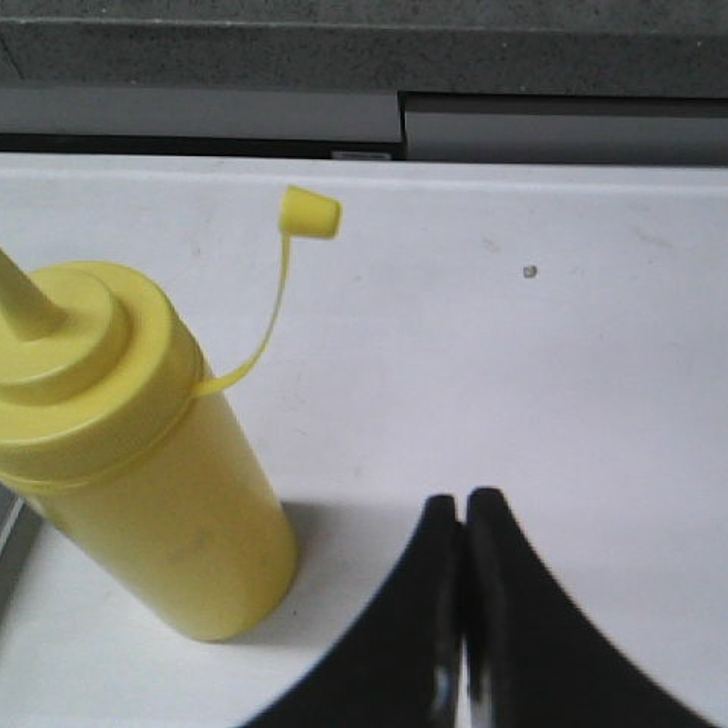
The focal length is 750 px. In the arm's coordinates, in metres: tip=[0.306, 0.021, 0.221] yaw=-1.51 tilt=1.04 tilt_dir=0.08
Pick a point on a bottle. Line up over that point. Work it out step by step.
Bottle: at (108, 428)
Going straight down, the gripper lands: below the picture
Error right in the picture ≈ -0.091 m
Error up in the picture ≈ 0.053 m
Picture right, in the arm's axes = (cos(yaw), sin(yaw)) = (cos(-1.51), sin(-1.51)) = (0.061, -0.998)
Picture up, in the arm's axes = (-sin(yaw), cos(yaw)) = (0.998, 0.061)
Move = error right * picture right + error up * picture up = -0.091 * (0.061, -0.998) + 0.053 * (0.998, 0.061) = (0.047, 0.094) m
Target = tip + move = (0.306, 0.021) + (0.047, 0.094) = (0.353, 0.115) m
Distance to move = sqrt(0.047^2 + 0.094^2) = 0.105 m
Lined up to begin with (within 0.02 m)? 0.105 >= 0.02, so no
